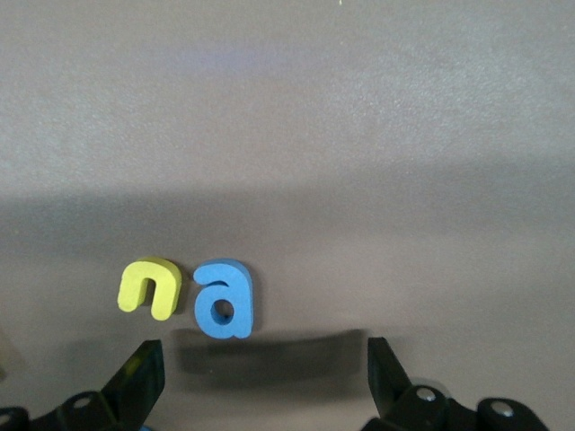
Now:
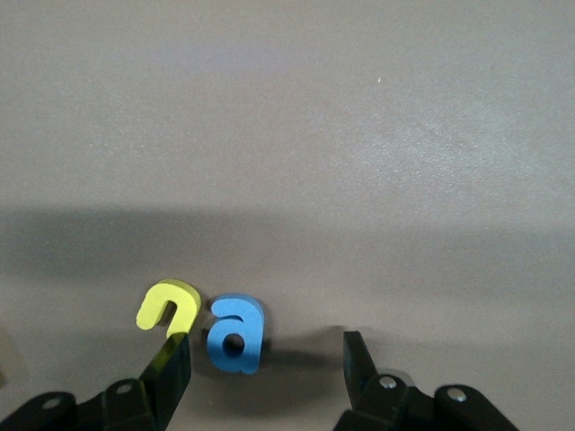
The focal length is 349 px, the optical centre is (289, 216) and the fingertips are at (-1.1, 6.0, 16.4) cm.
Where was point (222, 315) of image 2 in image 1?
[206, 282]
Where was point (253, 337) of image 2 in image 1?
[241, 300]
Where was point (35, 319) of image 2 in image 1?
[22, 309]
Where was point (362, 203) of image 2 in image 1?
[339, 144]
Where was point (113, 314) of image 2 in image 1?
[97, 296]
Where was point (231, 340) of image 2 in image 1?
[219, 306]
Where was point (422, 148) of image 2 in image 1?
[398, 74]
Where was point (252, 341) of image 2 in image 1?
[240, 305]
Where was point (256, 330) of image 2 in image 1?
[243, 293]
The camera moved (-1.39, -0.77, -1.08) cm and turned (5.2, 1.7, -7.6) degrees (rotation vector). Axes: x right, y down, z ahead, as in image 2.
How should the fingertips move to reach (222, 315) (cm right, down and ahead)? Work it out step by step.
Match in image 1: (206, 282)
Lens distortion: small
With the camera's turn undone = (206, 282) rotated by (-5.2, -1.7, 7.6) degrees = (183, 303)
Disparity in x = 183 - 222 = -39 px
Pixels from centre = 183 - 289 = -106 px
Depth = (focal length * move right - pixels from centre * move ahead) / disparity = (349 * (-1.39) - (-106) * (-1.08)) / (-39) = (-485.11 - 114.48) / (-39) = -599.59 / (-39) = 15.4 cm
Right of the camera = (x - centre x) * depth / focal length = (222 - 289) * 15.4 / 349 = -3.0 cm
Down from the camera = (y - centre y) * depth / focal length = (315 - 216) * 15.4 / 349 = 4.4 cm
From the fingertips = (right, down, depth) - fingertips = (-3.0, 4.4, 15.4) - (-1.1, 6.0, 16.4) = (-1.9, -1.6, -1.0) cm
Between the fingers? maybe
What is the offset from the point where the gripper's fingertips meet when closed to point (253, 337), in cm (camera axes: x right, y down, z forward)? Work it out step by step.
Match in image 1: (241, 300)
Lens distortion: small
With the camera's turn undone = (241, 300) rotated by (-5.2, -1.7, 7.6) degrees = (216, 327)
Disparity in x = 216 - 253 = -37 px
Pixels from centre = 216 - 289 = -73 px
Depth = (focal length * move right - pixels from centre * move ahead) / disparity = (349 * (-1.39) - (-73) * (-1.08)) / (-37) = (-485.11 - 78.84) / (-37) = -563.95 / (-37) = 15.2 cm
Right of the camera = (x - centre x) * depth / focal length = (253 - 289) * 15.2 / 349 = -1.6 cm
Down from the camera = (y - centre y) * depth / focal length = (337 - 216) * 15.2 / 349 = 5.3 cm
From the fingertips = (right, down, depth) - fingertips = (-1.6, 5.3, 15.2) - (-1.1, 6.0, 16.4) = (-0.5, -0.7, -1.2) cm
Between the fingers? yes
